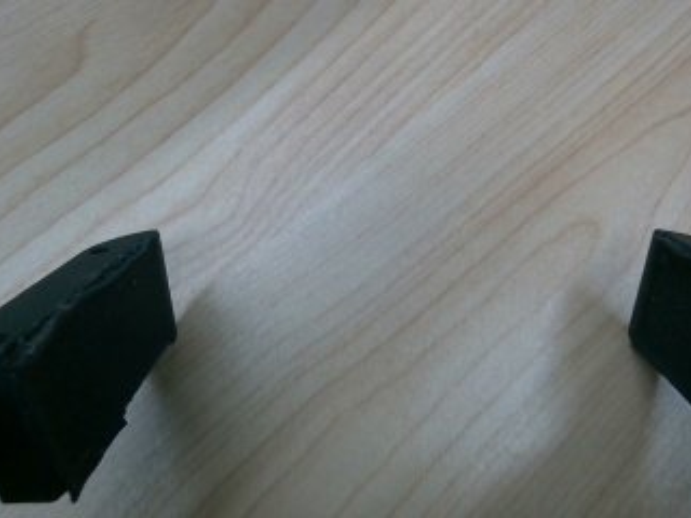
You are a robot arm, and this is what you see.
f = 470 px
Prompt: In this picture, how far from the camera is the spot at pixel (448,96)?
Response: 0.119 meters.

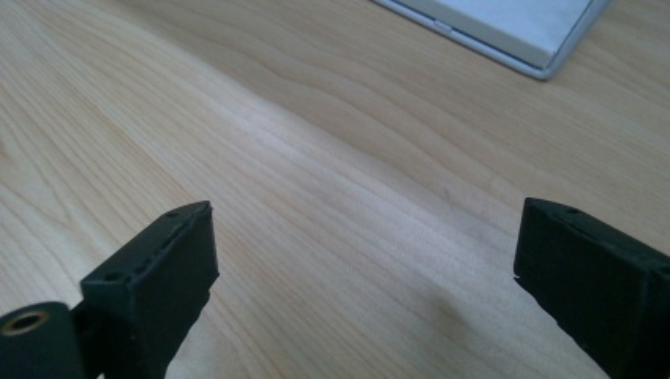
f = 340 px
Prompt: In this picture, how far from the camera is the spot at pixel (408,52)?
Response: 0.178 meters.

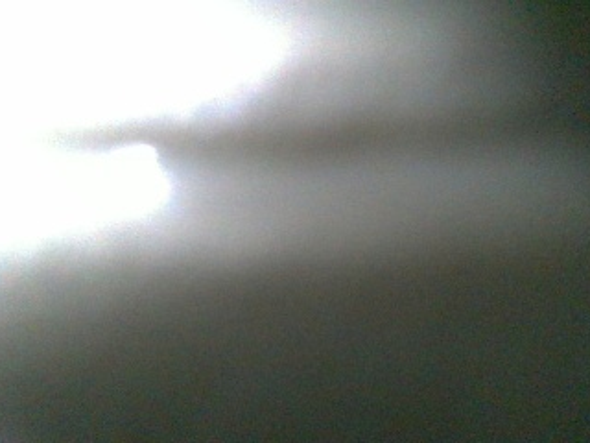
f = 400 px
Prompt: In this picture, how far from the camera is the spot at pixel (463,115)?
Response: 0.039 meters.

